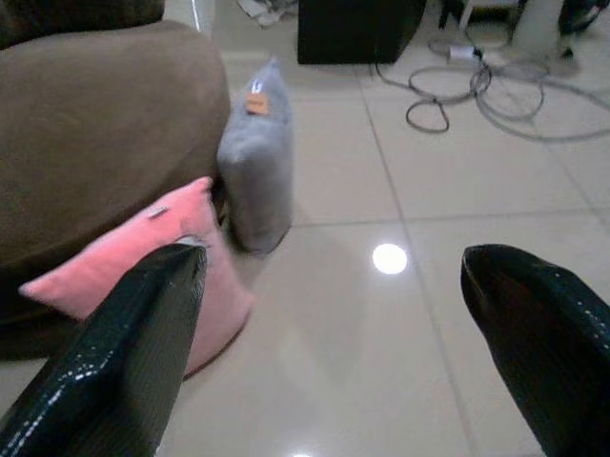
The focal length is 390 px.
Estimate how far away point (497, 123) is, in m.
1.268
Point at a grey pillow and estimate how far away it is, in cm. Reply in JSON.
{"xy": [255, 162], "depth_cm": 64.5}
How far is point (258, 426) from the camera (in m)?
0.713
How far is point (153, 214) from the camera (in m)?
0.543
